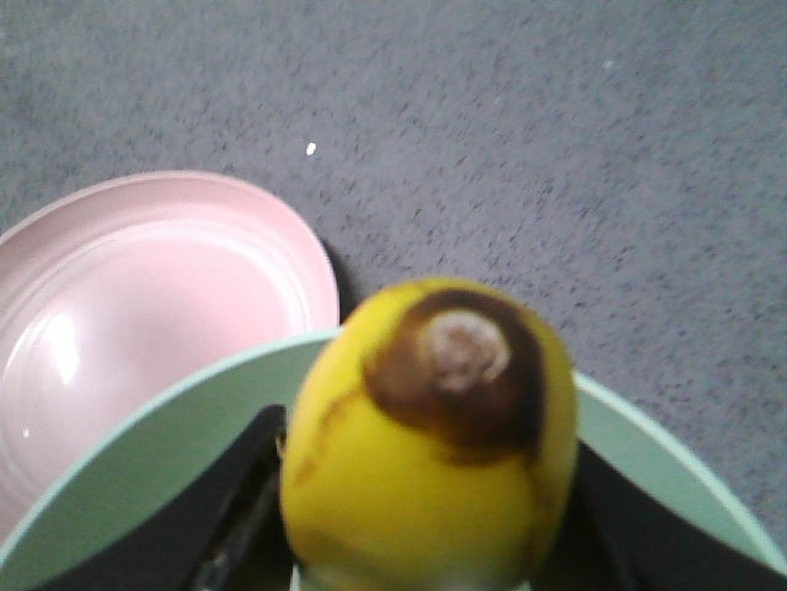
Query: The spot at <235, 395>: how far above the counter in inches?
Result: 3.4 in
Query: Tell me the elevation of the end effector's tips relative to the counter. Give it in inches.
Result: 5.3 in
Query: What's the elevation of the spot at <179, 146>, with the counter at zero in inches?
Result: 0.0 in
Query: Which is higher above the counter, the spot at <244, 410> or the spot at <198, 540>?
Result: The spot at <198, 540>
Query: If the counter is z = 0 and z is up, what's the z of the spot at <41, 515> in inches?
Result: 3.8 in
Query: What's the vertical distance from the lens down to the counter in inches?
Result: 9.9 in
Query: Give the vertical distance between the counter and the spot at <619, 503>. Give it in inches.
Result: 6.7 in
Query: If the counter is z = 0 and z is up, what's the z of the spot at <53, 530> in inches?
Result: 3.6 in
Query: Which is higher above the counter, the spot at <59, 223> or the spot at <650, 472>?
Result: The spot at <650, 472>
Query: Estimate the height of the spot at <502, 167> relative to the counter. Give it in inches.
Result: 0.0 in
